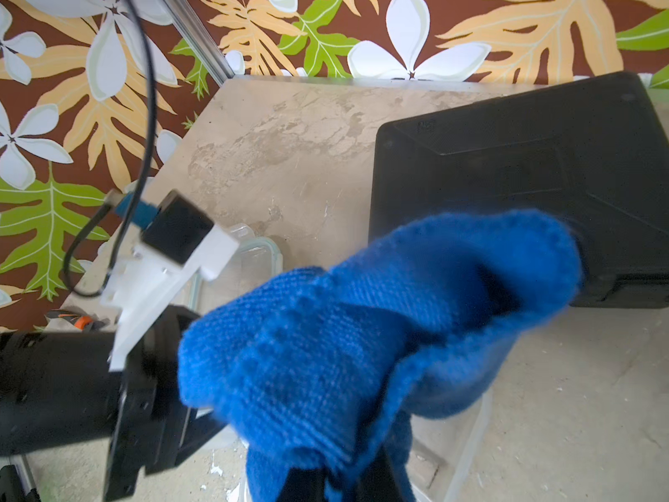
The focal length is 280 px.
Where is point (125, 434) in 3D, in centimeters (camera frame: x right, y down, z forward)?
(-10.1, 8.3, 13.6)

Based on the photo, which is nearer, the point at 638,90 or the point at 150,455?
the point at 150,455

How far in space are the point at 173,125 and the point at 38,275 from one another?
385mm

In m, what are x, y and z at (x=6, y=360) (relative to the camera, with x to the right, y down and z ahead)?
(-0.160, 0.050, 0.136)

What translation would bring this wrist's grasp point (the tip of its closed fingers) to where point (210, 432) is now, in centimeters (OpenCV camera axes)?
(-8.1, 6.0, 8.8)

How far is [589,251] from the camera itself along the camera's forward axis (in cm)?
20.1

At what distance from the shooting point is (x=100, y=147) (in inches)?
21.68

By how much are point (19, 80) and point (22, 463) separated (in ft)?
1.777

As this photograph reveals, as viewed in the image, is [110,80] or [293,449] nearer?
[293,449]

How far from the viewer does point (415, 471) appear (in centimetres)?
23.9

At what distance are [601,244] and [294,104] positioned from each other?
1.568 feet

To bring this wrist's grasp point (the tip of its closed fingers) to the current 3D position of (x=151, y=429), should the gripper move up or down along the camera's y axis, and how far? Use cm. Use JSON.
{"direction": "down", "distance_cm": 3.3}

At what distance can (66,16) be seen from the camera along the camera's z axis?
1.519 feet

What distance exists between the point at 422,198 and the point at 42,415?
11.25 inches

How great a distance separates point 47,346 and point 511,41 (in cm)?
51.3

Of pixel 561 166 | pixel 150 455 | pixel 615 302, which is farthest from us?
pixel 561 166

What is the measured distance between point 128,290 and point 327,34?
49.0cm

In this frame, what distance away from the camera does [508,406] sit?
0.770ft

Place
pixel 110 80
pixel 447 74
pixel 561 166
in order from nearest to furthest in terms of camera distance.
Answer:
pixel 561 166
pixel 447 74
pixel 110 80

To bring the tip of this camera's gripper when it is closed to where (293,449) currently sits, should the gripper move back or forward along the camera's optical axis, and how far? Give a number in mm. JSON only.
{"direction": "back", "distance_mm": 30}

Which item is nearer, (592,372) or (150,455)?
(150,455)

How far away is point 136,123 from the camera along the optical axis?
587mm

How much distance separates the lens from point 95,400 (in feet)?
0.481

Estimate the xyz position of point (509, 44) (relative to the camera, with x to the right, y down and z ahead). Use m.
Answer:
(0.219, -0.241, 0.354)

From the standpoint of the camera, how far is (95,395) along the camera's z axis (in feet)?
0.482

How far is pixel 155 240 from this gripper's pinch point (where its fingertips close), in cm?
12.4

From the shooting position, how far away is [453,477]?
0.229 m
